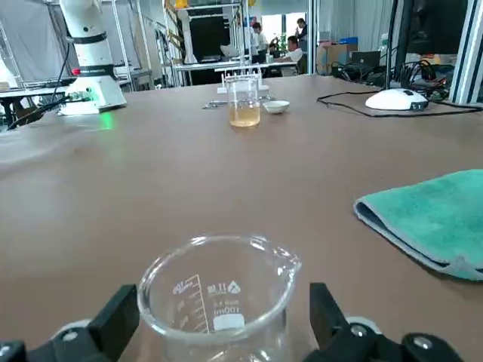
To center the teal cloth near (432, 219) on the tool axis, the gripper moves 16.4 centimetres to the right and 1.5 centimetres up.
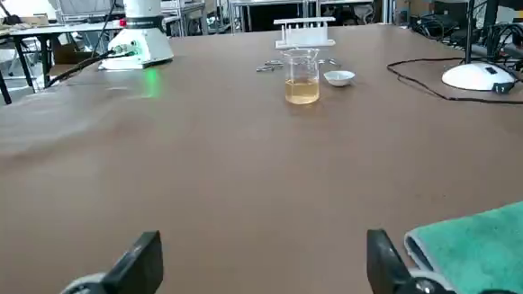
To center the teal cloth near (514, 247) on the tool axis, the gripper moves 19.2 centimetres to the right and 7.1 centimetres down.
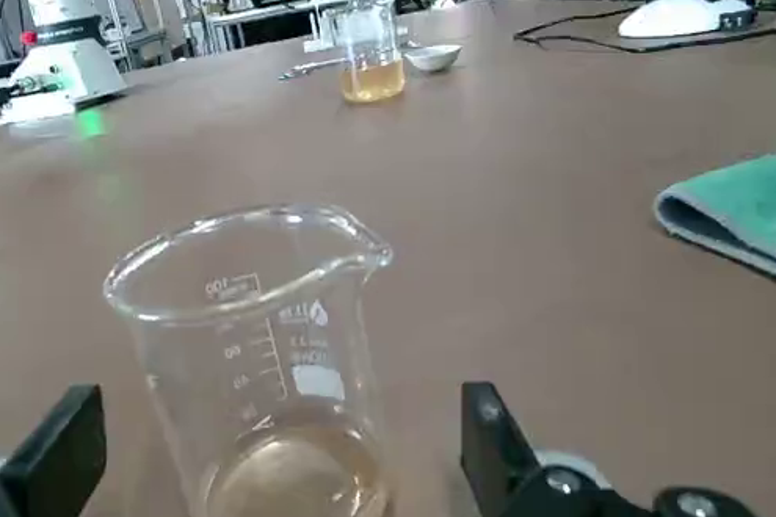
To center the teal cloth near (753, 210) on the tool axis, the gripper moves 17.7 centimetres to the right and 3.0 centimetres up.
